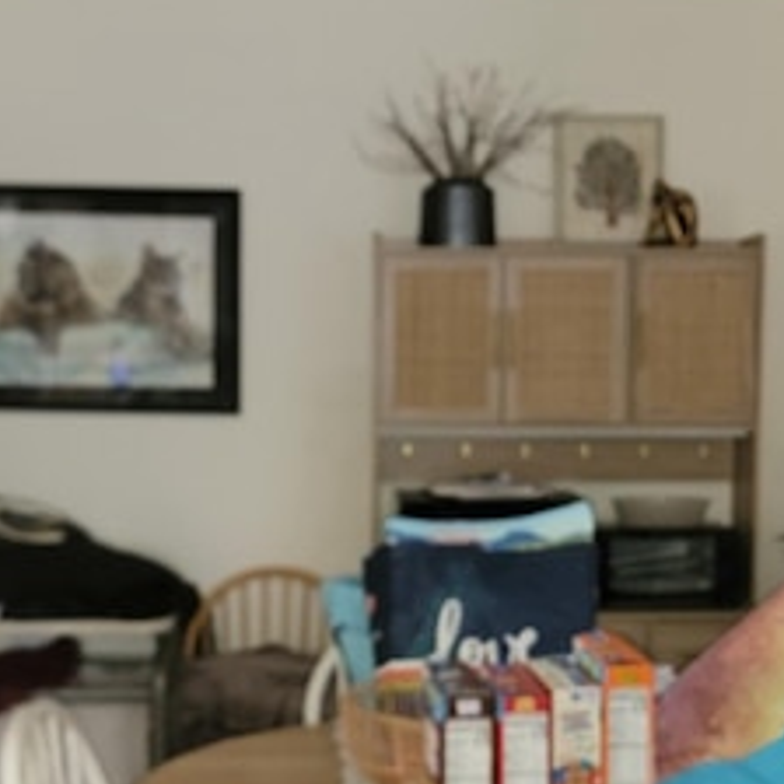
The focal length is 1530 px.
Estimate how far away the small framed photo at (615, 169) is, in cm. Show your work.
Endpoints: (608, 115), (608, 239)
True size ~ 31.6 cm
Size in the image = 239 - 115 = 124 px
Distance = focal length * true size / size in the image = 1530 * 31.6 / 124 = 389.9 cm
